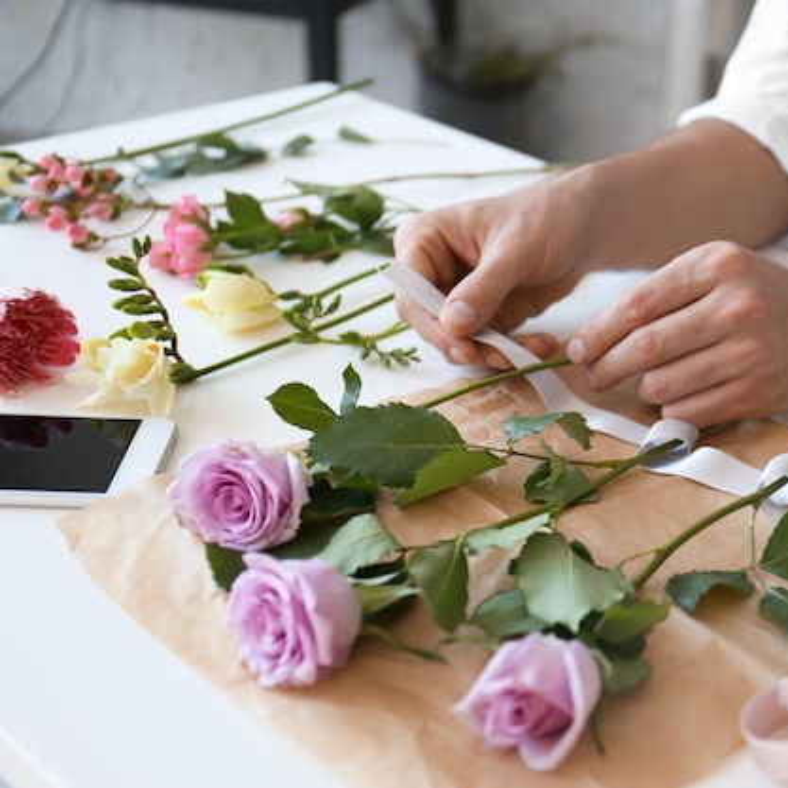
Query: Camera-wise, the white ribbon seen at (707, 460) or the point at (322, 312), which is closer?
Result: the white ribbon seen at (707, 460)
Query: does the flower stem seen at (777, 484) exceed 50 centimetres in distance from the camera
Result: yes
Query: Judging from the image, how far is the point at (322, 312) from the pink rose seen at (533, 698) (cm)? Round it. Don't use digits.
Result: fifty-four centimetres
